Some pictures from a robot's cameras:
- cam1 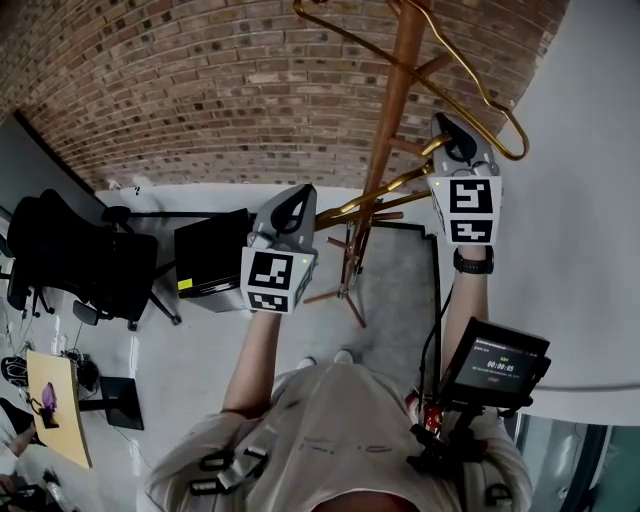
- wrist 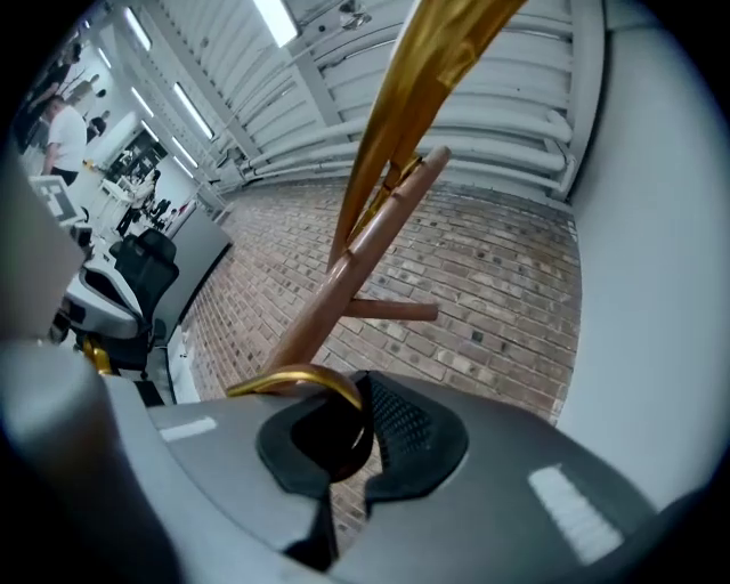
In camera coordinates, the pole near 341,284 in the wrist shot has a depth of 14 centimeters.
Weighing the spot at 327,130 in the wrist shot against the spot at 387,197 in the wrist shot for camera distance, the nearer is the spot at 387,197 in the wrist shot.
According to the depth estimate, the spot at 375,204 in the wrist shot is 21 centimeters from the camera.
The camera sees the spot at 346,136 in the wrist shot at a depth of 134 centimeters.
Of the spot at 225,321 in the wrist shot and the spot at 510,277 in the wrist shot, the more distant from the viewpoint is the spot at 225,321 in the wrist shot.
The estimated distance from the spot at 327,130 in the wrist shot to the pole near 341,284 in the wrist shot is 151 centimeters.
